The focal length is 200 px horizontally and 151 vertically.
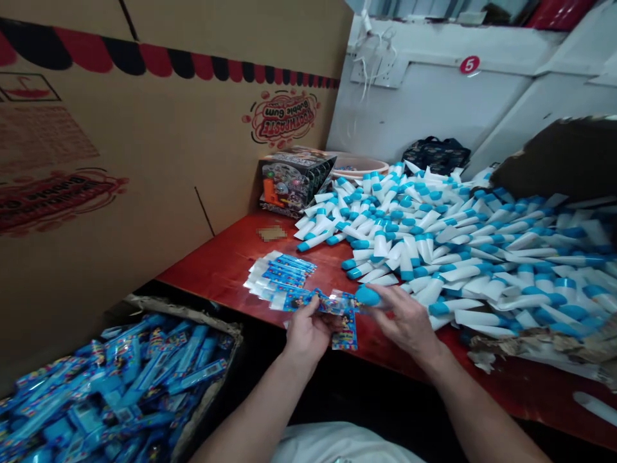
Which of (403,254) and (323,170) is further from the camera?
(323,170)

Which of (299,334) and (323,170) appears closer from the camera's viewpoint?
(299,334)

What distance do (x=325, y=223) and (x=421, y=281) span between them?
30.8 cm

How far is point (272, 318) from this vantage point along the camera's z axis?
1.250 feet

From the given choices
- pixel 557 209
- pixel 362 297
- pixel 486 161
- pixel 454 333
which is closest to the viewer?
pixel 362 297

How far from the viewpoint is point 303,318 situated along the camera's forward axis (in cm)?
31.8

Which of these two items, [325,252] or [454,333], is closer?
[454,333]

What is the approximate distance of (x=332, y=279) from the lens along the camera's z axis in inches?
18.40

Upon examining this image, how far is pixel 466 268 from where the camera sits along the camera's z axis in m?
0.42

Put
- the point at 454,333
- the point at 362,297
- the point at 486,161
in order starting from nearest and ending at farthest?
the point at 362,297 → the point at 454,333 → the point at 486,161

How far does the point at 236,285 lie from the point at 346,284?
23.4 cm

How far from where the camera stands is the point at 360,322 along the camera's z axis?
38.3cm

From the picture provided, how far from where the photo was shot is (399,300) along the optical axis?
0.27 m

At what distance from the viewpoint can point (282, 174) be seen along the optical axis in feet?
1.78

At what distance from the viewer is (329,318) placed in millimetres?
353

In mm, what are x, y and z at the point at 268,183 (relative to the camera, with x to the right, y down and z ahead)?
(-111, -180, 586)

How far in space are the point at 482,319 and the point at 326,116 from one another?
960 millimetres

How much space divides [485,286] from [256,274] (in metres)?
0.48

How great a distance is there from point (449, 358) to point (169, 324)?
578mm

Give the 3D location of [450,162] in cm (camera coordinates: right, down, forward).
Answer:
(51.6, -33.3, 70.2)

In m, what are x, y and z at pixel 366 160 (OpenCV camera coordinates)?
(0.261, -0.416, 0.890)

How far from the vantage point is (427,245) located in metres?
0.50

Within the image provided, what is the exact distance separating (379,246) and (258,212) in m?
0.40
